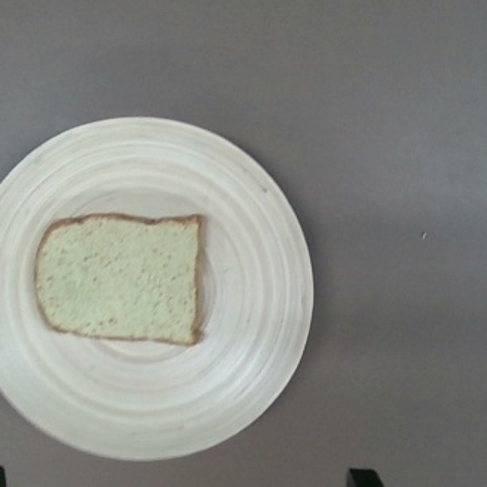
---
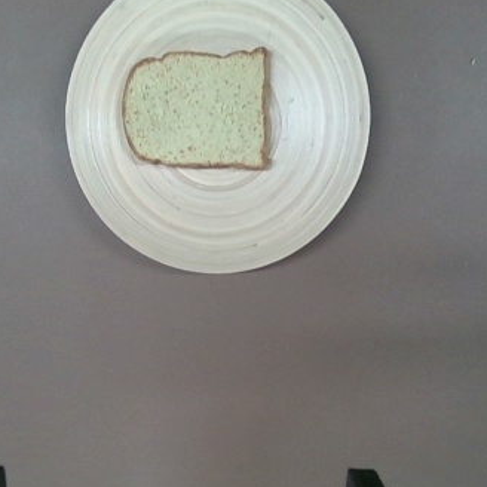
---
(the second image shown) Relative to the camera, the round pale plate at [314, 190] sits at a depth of 0.590 meters.
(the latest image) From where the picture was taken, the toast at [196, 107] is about 0.575 meters away.
